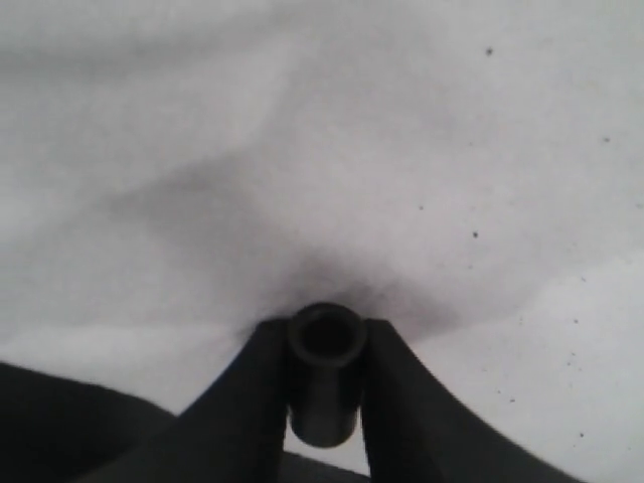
Between pixel 37,19 and the black sleeve @ 325,378, the one that lies farther from the camera is the black sleeve @ 325,378.
Judging by eye, pixel 552,99 is 93 millimetres from the camera.
The picture puts pixel 555,60 at a depth of 88 millimetres.
The distance from the camera to pixel 39,256 comes out to 94 millimetres.
